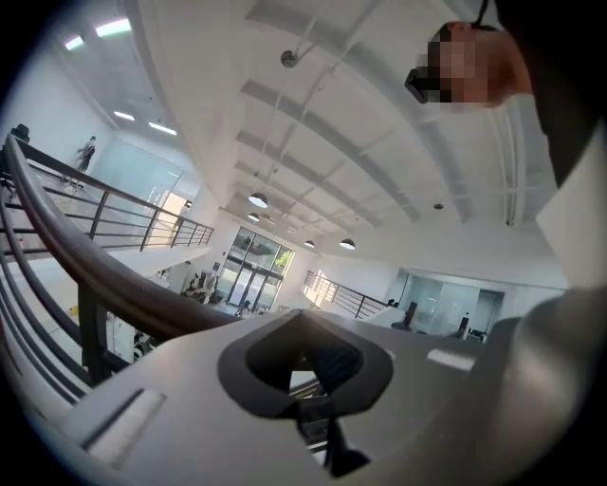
### how much further back is point <237, 142> compared to point <197, 129>
1.75 meters.

### For point <310, 121> and point <326, 179>, whose distance to the camera is larger?
Point <326, 179>.

### Which sits further from the lens, point <389, 158> or point <199, 248>?
Point <199, 248>.

### Compute the depth of point <266, 112> in camera coordinates.
2.38 meters.

### Estimate the distance that separates point <199, 248> and point <266, 112>.
5.04 meters.

